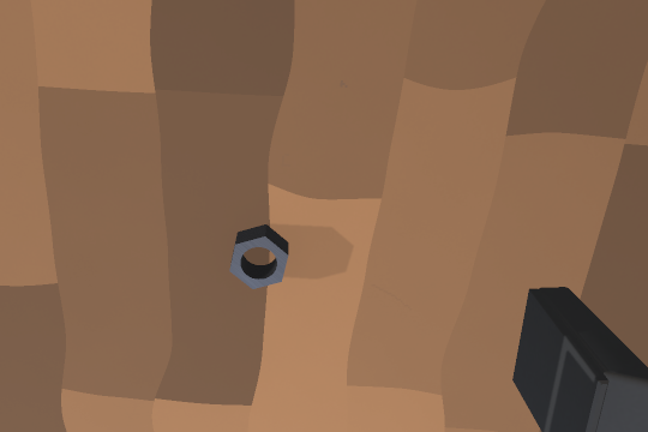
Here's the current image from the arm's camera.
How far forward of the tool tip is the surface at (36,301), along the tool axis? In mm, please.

87 mm.

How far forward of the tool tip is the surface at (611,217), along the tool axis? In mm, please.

75 mm.

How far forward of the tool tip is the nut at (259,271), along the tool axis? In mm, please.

78 mm.

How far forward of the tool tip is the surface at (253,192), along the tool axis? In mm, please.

82 mm.

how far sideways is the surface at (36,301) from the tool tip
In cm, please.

7.0 cm left.

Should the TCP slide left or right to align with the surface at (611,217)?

Right.

